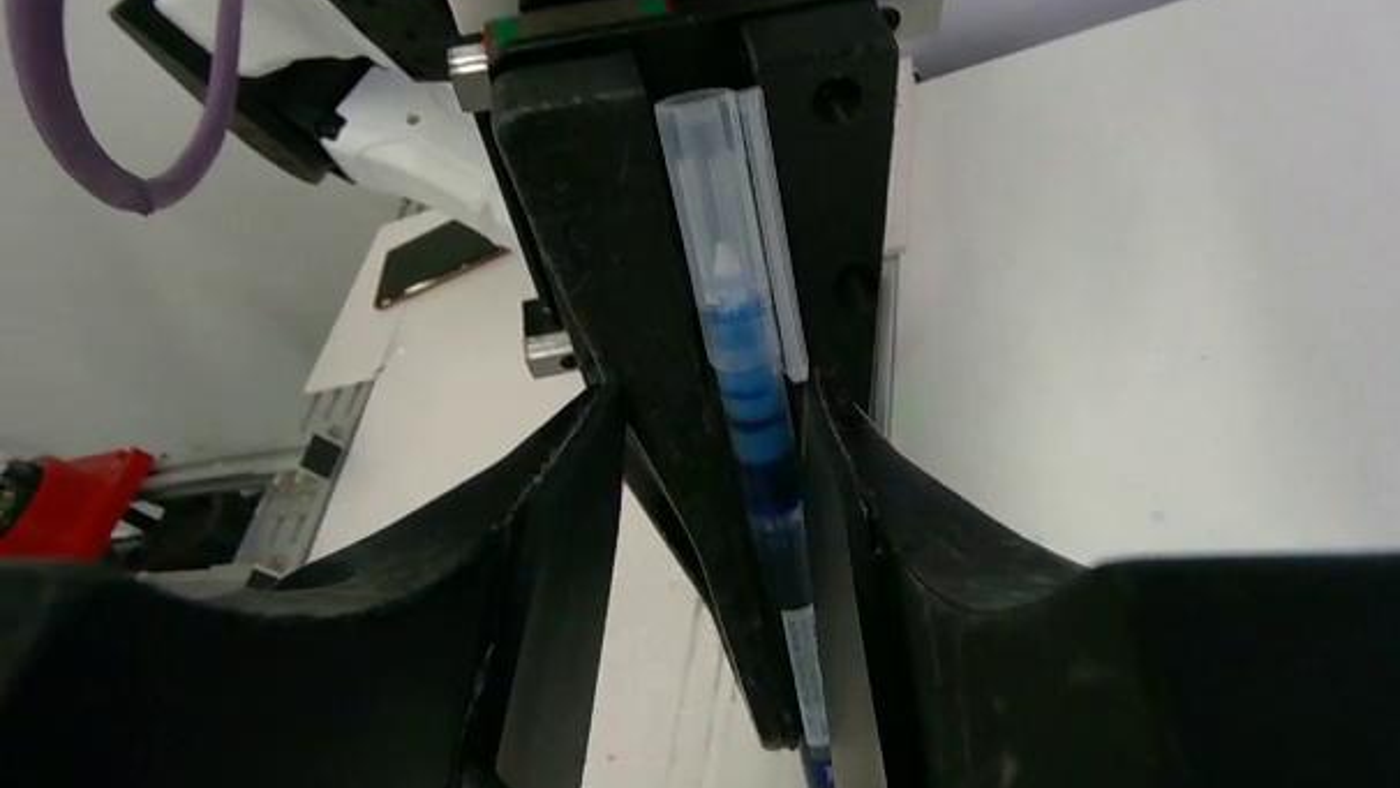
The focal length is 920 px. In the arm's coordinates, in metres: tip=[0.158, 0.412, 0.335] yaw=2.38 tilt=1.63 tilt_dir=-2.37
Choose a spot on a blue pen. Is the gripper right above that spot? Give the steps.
Blue pen: at (701, 125)
Where the gripper would land: (712, 395)
Gap right in the image ≈ 0.018 m
Gap up in the image ≈ 0.019 m
Image right, in the arm's axes = (cos(yaw), sin(yaw)) = (cos(2.38), sin(2.38)) = (-0.724, 0.690)
Image up, in the arm's axes = (-sin(yaw), cos(yaw)) = (-0.690, -0.724)
Move = gap right * image right + gap up * image up = 0.018 * (-0.724, 0.690) + 0.019 * (-0.690, -0.724) = (-0.026, -0.001) m
Target = tip + move = (0.158, 0.412) + (-0.026, -0.001) = (0.132, 0.411) m
Distance to move = sqrt((-0.026)^2 + (-0.001)^2) = 0.026 m
Lined up (within 0.02 m)? 0.026 >= 0.02, so no
